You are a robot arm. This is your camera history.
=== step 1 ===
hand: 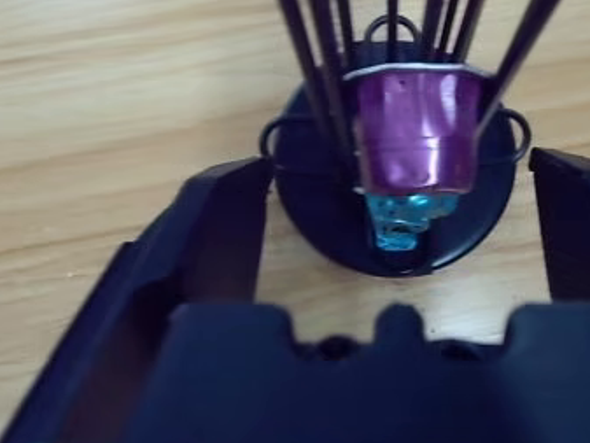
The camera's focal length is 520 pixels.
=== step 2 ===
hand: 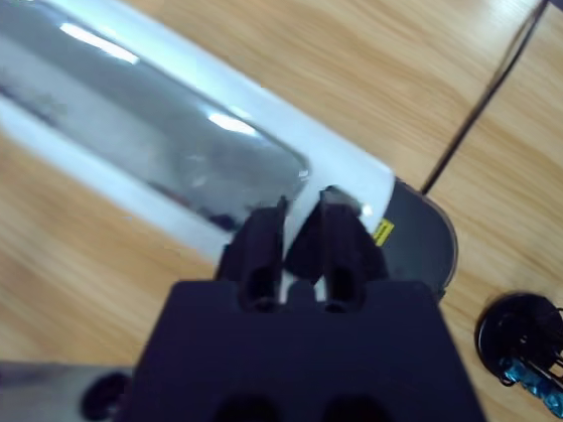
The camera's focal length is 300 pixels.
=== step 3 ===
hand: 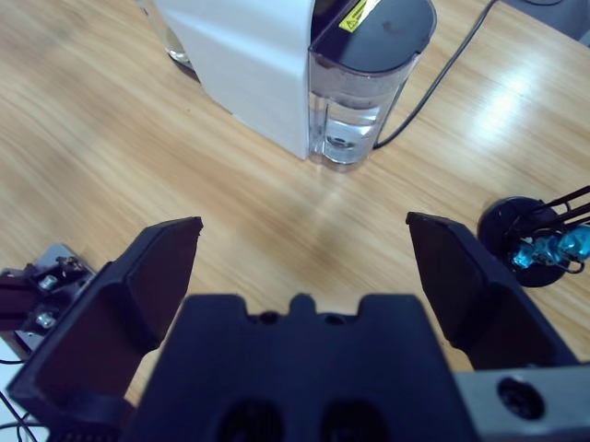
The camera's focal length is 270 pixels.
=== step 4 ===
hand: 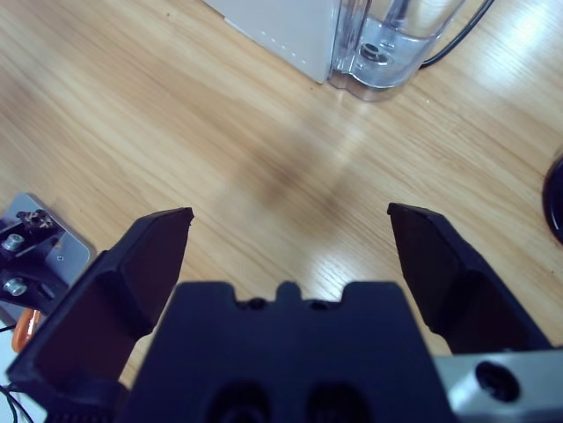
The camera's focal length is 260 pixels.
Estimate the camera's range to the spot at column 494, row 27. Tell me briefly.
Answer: Close to 0.253 m.
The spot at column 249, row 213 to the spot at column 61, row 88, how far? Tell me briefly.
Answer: About 0.251 m, straight-line.
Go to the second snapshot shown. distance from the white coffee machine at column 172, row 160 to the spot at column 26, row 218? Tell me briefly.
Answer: Straight line: 0.350 m.
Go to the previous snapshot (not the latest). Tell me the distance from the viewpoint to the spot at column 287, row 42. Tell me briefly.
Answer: Roughly 0.209 m from the viewpoint.
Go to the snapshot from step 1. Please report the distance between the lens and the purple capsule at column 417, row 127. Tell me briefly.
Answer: The purple capsule at column 417, row 127 sits about 0.100 m away.
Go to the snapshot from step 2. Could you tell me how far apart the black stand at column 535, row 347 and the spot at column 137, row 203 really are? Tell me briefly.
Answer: Estimated: 0.440 m.
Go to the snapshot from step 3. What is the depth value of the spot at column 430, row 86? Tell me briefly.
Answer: Maybe 0.389 m.
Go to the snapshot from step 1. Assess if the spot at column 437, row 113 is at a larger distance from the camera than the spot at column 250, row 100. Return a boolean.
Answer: False
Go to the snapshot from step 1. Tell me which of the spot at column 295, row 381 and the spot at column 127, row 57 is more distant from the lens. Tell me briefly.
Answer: The spot at column 127, row 57, I'd say.
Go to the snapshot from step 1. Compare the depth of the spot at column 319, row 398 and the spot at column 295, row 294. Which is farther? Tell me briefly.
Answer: That's the spot at column 295, row 294.
